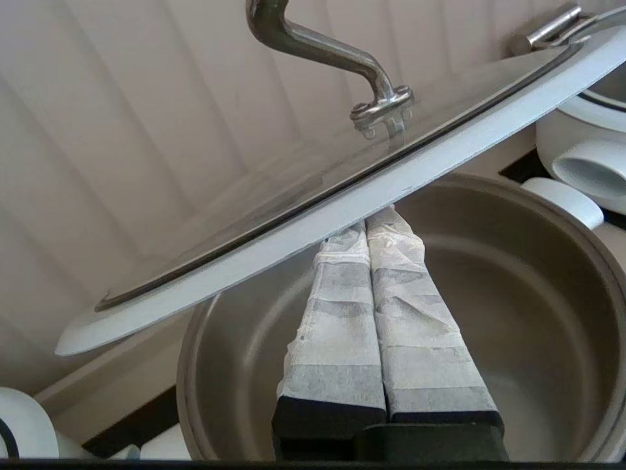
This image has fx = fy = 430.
Input: Which of point 237,444 and point 319,109 is the camera farther from?
Output: point 319,109
Input: Which of point 545,292 and point 197,442 is the camera farther from?
Output: point 545,292
Input: Which of point 186,44 and point 578,275 is the camera farther from?
Output: point 186,44
Input: What distance separates point 480,340 from the camera?
Output: 37 centimeters
